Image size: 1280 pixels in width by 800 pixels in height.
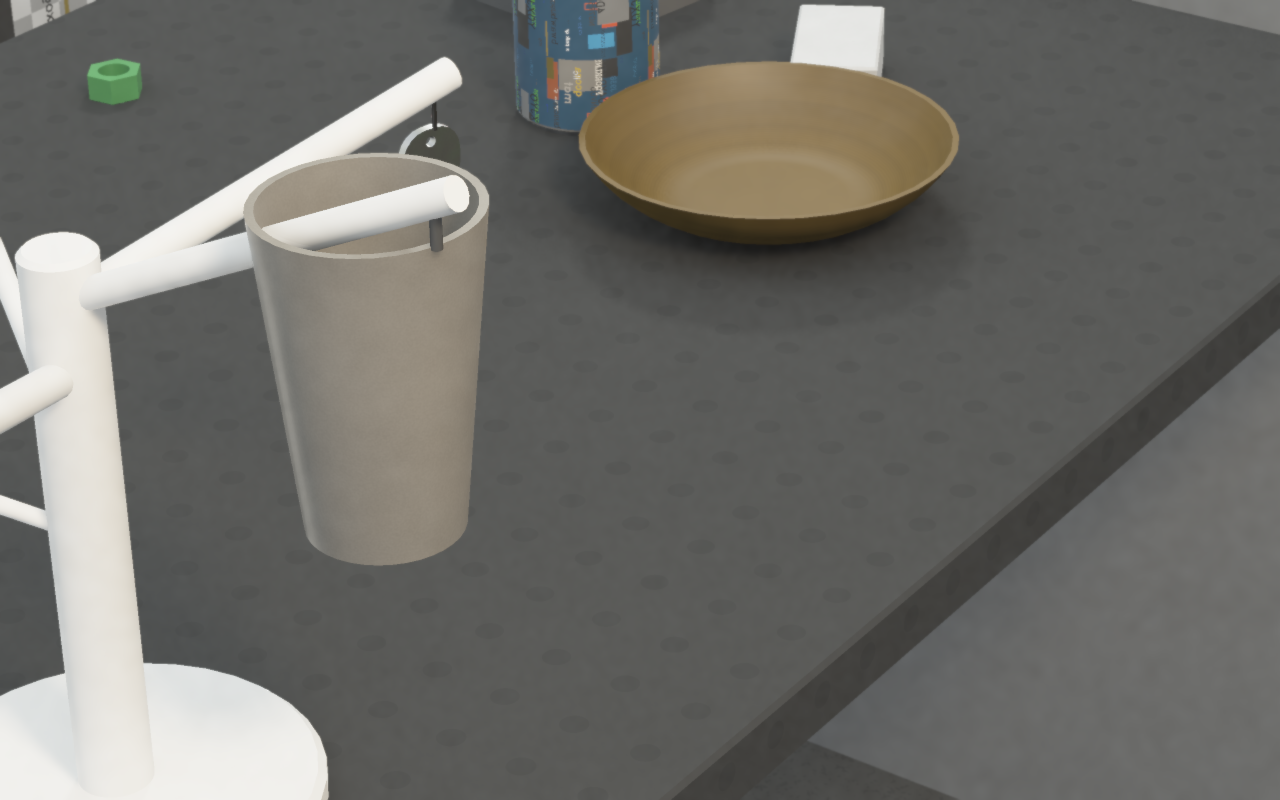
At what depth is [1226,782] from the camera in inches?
89.07

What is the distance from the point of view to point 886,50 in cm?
174.9

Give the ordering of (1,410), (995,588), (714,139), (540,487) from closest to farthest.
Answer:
(1,410) → (540,487) → (714,139) → (995,588)

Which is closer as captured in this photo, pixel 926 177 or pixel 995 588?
pixel 926 177

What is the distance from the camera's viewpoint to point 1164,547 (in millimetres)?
2211

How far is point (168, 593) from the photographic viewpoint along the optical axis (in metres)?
1.283

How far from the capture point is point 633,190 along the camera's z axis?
1.571 meters

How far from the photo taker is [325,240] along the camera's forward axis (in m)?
0.980

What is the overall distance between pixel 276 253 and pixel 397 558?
0.367ft

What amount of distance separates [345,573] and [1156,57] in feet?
2.100

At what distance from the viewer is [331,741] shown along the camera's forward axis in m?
1.193

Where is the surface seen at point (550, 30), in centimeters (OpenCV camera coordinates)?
(-4.5, -18.4, 163.0)

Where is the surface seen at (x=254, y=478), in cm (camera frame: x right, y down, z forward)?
(-16.1, 3.3, 136.1)

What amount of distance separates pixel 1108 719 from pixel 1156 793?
6.3 cm

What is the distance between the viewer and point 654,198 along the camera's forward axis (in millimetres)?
1576

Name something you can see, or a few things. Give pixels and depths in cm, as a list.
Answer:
- bowl [768, 149]: 162.8 cm

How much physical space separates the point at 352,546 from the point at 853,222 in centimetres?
53.7

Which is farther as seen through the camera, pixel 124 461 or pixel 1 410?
pixel 124 461
